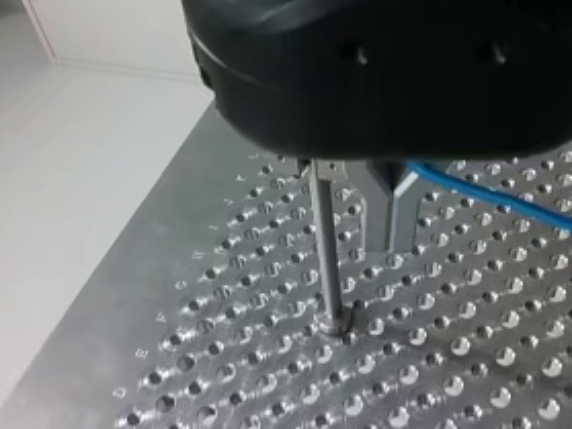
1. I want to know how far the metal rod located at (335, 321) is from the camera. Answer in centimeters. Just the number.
29.5
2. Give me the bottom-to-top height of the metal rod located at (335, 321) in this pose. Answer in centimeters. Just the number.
9.4
